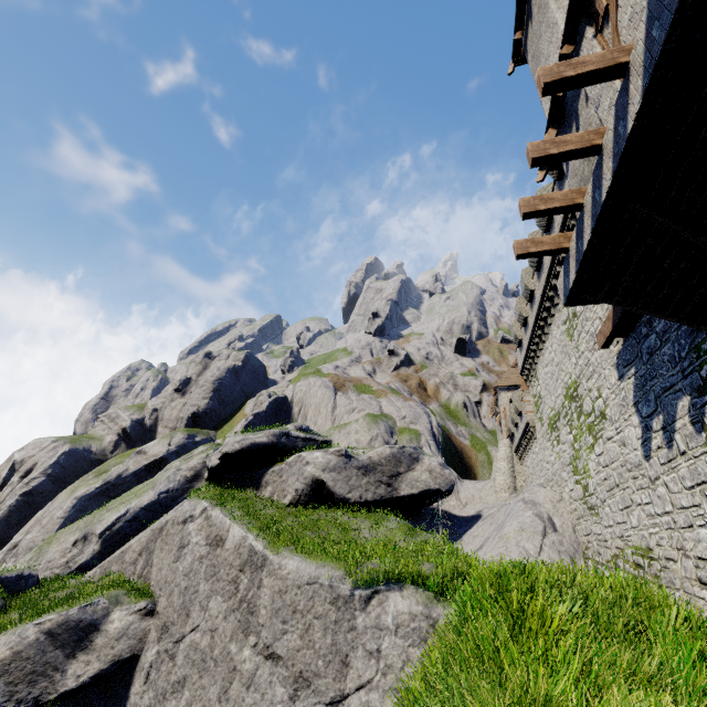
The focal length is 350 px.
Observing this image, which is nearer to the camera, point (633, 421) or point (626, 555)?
point (633, 421)

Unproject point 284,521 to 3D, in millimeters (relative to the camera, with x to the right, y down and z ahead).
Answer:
(-4303, 10499, 22031)

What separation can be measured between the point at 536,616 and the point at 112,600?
2549 cm

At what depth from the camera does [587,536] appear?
17484mm

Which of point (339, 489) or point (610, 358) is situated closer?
point (610, 358)

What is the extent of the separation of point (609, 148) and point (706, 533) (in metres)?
9.44

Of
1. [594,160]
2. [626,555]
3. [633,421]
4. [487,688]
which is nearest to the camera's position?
[487,688]

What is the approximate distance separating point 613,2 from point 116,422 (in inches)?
2867

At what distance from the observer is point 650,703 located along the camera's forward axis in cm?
475

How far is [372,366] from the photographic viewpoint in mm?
72562

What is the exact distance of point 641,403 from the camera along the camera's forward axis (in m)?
11.4

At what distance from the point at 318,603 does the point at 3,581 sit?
78.7 feet

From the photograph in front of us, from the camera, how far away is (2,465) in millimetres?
50781

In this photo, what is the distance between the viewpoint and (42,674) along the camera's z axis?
18.8m

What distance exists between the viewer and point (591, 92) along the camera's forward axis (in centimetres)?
937

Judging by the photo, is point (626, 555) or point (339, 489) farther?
point (339, 489)

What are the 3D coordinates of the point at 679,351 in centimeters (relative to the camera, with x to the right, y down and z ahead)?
(854, -4, 925)

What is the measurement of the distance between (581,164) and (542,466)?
71.5ft

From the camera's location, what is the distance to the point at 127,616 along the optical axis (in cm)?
2089

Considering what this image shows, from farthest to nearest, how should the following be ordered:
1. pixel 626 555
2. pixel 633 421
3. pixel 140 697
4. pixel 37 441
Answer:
1. pixel 37 441
2. pixel 140 697
3. pixel 626 555
4. pixel 633 421

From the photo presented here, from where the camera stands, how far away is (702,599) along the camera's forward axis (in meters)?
8.59

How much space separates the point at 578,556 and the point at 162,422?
6387 cm

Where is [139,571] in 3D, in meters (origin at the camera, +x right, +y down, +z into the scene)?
(-14.39, 14.69, 23.80)
